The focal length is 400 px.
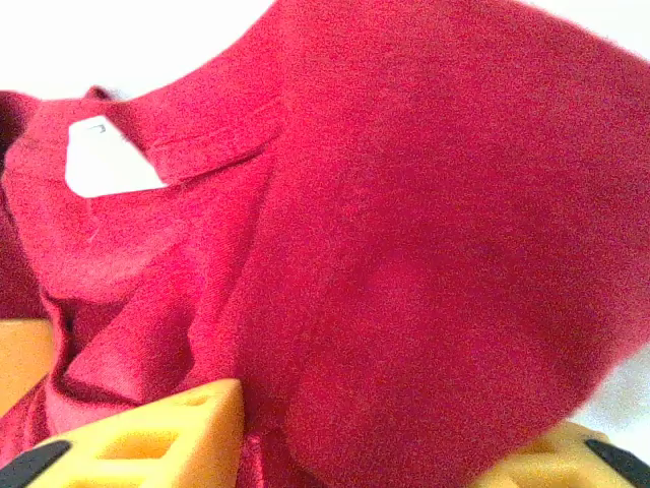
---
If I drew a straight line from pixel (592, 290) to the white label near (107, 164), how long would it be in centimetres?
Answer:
12.5 cm
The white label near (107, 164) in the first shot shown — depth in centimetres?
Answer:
11.7 cm
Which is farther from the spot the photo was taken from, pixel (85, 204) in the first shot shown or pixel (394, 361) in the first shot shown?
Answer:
Pixel (85, 204) in the first shot shown
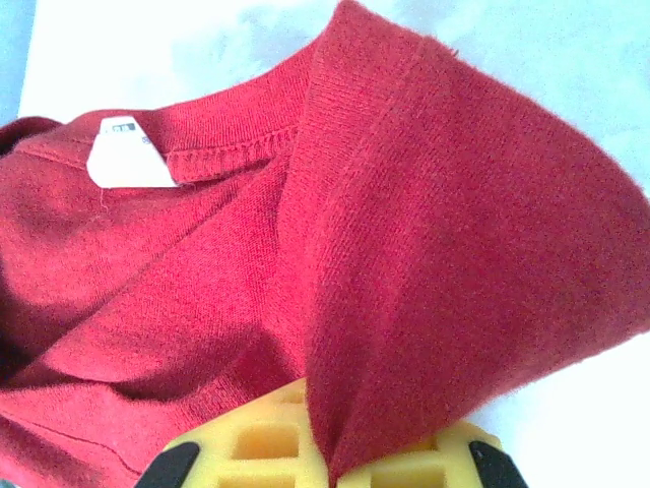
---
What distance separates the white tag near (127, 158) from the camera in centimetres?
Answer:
12.4 cm
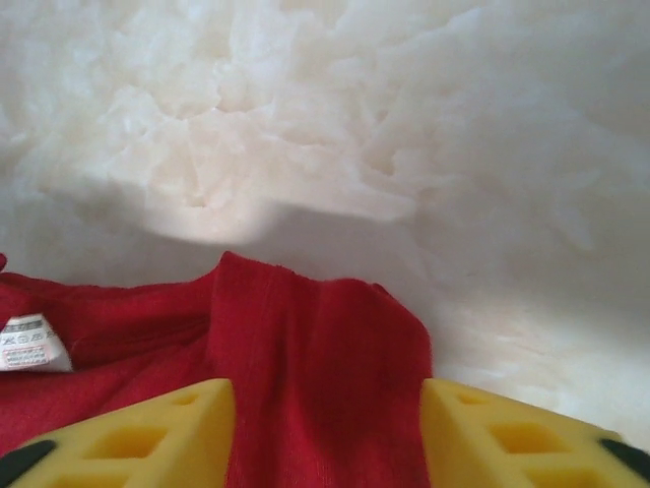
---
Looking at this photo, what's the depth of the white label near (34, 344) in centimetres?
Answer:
14.1 cm
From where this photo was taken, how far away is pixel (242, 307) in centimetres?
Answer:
13.0 cm
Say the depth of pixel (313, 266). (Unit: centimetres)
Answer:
16.2 cm
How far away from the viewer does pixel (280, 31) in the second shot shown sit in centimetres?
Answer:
26.6 cm
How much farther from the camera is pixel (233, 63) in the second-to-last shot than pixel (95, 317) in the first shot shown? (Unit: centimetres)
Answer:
15.8 cm
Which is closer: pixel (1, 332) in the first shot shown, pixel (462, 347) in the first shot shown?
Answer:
Pixel (462, 347) in the first shot shown
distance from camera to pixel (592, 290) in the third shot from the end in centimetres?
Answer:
7.0 cm
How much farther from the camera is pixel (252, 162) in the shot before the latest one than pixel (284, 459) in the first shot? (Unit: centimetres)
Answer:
3.6 cm
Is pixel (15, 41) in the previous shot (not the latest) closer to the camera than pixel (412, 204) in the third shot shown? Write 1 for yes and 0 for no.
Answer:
0
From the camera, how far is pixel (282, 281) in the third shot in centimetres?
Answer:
13.3 cm
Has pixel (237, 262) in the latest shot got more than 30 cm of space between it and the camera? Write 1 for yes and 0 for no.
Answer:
0
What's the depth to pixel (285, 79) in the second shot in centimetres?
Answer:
11.6 cm
